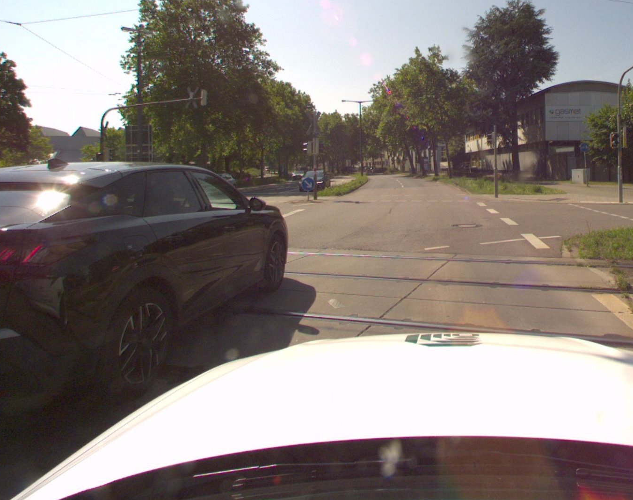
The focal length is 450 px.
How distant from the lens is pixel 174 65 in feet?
126

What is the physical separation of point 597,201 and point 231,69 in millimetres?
35665

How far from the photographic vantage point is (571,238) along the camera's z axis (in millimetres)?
8089

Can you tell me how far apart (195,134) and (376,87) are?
31144 millimetres

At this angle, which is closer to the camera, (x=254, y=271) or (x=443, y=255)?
(x=254, y=271)

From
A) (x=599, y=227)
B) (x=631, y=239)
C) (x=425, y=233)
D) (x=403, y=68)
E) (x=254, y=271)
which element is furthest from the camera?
(x=403, y=68)

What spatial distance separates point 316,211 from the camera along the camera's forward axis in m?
15.7

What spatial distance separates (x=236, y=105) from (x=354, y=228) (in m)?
31.2

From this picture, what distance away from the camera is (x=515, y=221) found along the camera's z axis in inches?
432

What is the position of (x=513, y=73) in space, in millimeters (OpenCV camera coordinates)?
(18163, -16036, 37888)

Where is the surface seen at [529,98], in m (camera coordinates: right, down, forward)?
(20.28, -13.97, 38.95)

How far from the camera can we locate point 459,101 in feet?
132

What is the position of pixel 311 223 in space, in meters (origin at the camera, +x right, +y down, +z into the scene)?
(-0.06, -0.67, 12.31)

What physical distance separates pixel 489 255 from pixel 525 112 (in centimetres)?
3846

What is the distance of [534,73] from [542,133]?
6.34 metres

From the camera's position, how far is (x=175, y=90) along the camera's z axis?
39.2 metres

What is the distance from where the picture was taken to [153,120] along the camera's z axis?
42.7 meters

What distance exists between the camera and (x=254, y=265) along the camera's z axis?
5.74 meters

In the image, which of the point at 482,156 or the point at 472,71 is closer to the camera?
the point at 472,71

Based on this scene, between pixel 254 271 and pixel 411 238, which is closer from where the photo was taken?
pixel 254 271

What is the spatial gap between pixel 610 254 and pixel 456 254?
254 centimetres

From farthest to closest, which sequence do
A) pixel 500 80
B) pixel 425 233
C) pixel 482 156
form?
pixel 482 156
pixel 500 80
pixel 425 233

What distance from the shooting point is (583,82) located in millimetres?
37794
